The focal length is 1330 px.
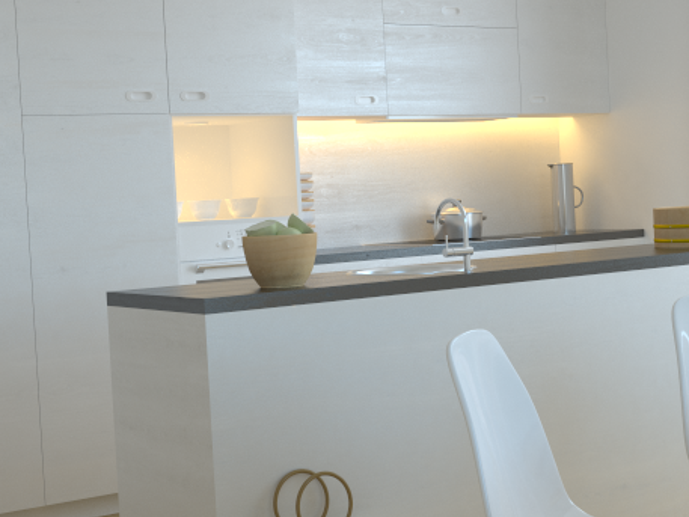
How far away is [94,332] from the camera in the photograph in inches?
200

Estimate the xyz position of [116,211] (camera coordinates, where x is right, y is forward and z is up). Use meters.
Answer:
(-0.87, 5.12, 0.18)

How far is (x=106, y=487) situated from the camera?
5.11 meters

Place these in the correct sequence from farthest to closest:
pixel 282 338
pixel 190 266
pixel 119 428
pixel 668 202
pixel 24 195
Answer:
pixel 668 202 → pixel 190 266 → pixel 24 195 → pixel 119 428 → pixel 282 338

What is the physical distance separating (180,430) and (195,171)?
103 inches

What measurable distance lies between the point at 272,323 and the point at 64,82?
6.50ft

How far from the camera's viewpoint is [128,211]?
5.15 metres

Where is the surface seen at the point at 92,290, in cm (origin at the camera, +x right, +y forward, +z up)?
(-96, 507, -12)

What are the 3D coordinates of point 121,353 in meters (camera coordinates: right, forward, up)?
(-0.63, 3.75, -0.27)

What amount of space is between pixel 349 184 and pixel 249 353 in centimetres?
311

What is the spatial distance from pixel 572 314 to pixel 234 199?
2120mm

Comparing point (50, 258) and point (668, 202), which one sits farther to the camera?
point (668, 202)

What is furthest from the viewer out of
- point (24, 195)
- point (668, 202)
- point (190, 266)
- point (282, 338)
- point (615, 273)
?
point (668, 202)

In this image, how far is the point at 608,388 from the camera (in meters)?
4.08

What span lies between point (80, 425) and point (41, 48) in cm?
142

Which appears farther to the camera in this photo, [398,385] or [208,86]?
[208,86]

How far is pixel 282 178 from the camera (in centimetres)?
568

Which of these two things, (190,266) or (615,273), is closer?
(615,273)

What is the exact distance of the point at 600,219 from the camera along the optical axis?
6.95 metres

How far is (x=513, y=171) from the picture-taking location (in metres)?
7.00

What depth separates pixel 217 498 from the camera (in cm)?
334

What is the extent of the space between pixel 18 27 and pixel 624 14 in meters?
3.20

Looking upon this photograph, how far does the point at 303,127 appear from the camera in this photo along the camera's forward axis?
247 inches
